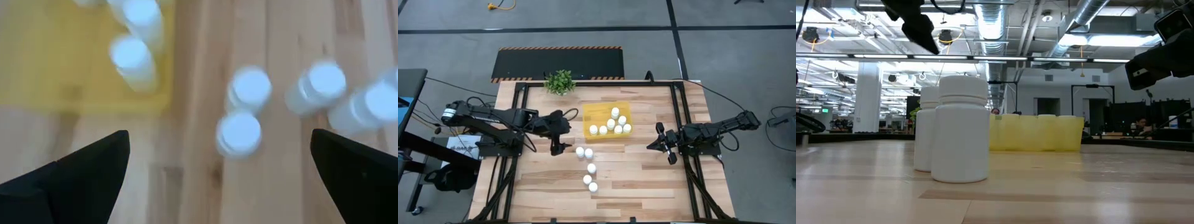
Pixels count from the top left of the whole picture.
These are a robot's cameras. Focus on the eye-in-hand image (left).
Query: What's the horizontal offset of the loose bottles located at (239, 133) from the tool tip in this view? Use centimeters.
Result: It's 2.4 cm right.
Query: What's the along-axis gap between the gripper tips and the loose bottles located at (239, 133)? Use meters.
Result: 0.105 m.
